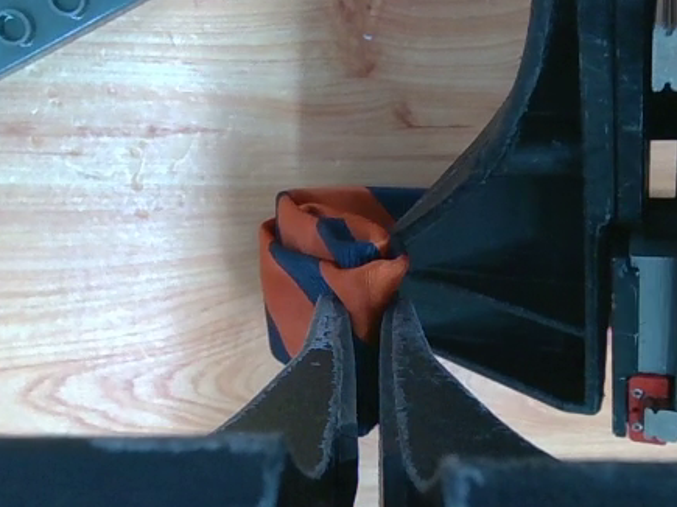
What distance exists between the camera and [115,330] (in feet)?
0.707

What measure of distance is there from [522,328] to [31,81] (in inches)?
5.97

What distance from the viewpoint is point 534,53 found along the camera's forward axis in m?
0.112

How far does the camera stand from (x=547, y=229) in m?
0.147

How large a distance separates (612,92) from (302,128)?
11.5cm

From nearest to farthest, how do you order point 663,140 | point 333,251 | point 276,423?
1. point 276,423
2. point 663,140
3. point 333,251

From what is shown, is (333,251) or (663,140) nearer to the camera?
(663,140)

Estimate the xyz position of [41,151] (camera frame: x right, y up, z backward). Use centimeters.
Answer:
(-8.6, 3.0, -19.9)

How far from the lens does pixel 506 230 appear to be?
0.498ft

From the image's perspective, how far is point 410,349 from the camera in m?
0.110

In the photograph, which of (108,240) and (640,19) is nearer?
(640,19)

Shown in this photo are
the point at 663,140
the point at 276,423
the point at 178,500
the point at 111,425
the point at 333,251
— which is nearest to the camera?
the point at 178,500

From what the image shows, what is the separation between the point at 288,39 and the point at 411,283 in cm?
8.4

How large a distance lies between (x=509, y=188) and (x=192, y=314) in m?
0.117

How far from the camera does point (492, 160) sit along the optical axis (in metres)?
0.131

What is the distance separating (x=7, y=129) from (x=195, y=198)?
5.6cm

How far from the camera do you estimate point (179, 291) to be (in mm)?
216

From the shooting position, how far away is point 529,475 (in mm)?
34

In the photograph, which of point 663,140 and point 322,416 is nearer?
point 322,416

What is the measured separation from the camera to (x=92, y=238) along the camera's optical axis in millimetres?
208

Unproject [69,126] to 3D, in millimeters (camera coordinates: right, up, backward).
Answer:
(-78, 37, -199)

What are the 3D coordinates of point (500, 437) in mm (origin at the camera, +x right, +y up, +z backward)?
(19, -21, -77)

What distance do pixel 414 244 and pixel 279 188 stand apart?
2.47 inches
